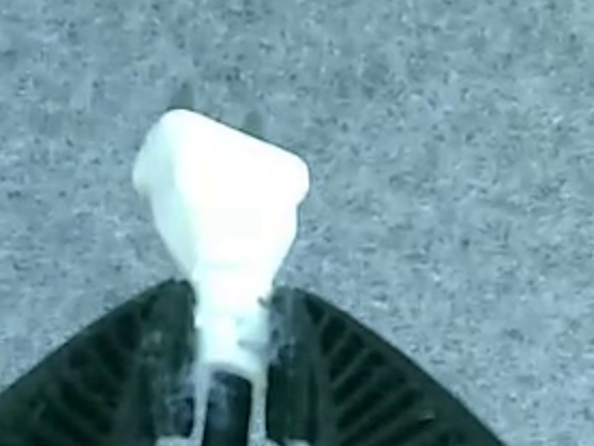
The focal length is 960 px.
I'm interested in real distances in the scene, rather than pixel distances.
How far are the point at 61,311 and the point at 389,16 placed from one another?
0.094 m

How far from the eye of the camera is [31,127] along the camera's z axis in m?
0.198

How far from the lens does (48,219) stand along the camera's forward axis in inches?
8.02

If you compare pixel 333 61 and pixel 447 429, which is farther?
pixel 333 61

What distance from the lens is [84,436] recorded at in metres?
0.102

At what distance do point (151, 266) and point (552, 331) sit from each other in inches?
3.62

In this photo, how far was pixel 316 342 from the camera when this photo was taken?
125 millimetres

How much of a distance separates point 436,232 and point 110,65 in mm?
79

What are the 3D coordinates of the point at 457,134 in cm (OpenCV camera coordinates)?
(3.5, -1.9, 20.8)

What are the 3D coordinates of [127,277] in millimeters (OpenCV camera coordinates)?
(-36, 12, 209)

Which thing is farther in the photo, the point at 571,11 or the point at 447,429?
the point at 571,11

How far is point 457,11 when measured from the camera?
20.0cm

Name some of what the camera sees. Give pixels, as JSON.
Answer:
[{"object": "held plug", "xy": [224, 187]}]

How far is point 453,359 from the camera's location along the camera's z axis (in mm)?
223

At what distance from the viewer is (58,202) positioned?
0.203m

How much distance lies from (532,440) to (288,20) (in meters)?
0.114

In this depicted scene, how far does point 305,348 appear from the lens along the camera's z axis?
124 millimetres
